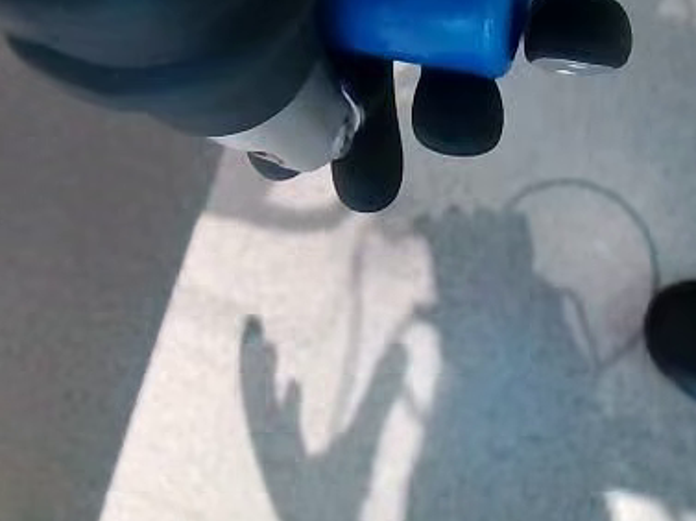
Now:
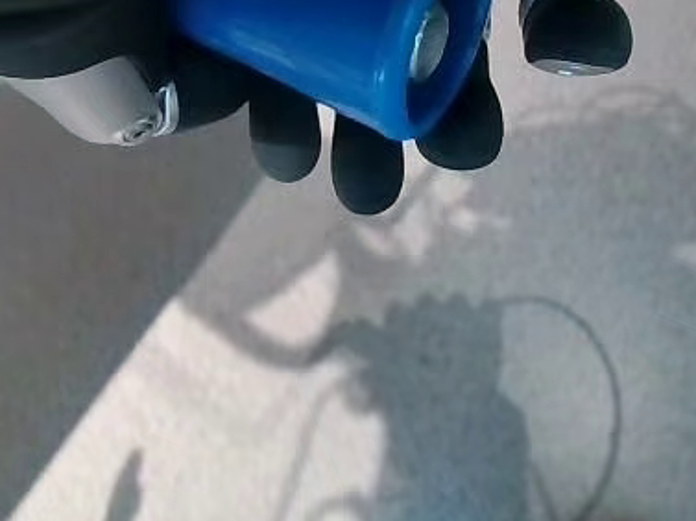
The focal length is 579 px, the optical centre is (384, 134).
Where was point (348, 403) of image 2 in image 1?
[396, 272]
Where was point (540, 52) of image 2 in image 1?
on the gripper
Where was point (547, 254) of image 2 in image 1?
[540, 76]
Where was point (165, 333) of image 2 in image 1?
[196, 271]
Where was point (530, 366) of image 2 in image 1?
[555, 182]
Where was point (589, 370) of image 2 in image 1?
[610, 167]
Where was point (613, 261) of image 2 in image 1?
hidden
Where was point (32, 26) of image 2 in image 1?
on the gripper
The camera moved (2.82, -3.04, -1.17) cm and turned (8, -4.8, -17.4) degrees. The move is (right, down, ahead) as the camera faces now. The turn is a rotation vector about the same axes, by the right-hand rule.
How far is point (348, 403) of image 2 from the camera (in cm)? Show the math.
In image 1: (396, 272)
Lens distortion: small
With the camera's turn undone = (396, 272) rotated by (-8, 4.8, 17.4) degrees = (389, 365)
Parallax in x = 389 − 348 = 41 px
Pixels from centre = 389 − 384 = 5 px
Depth = (focal length × move right − pixels from centre × move ahead) ÷ parallax = (579 × 2.82 − 5 × (-1.17)) ÷ 41 = (1632.78 − (-5.85)) ÷ 41 = 1638.63 ÷ 41 = 40.0 cm
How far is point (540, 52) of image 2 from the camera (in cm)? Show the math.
In image 1: it moves with the camera, so can't triangulate
Estimated depth ≈ 13.3 cm
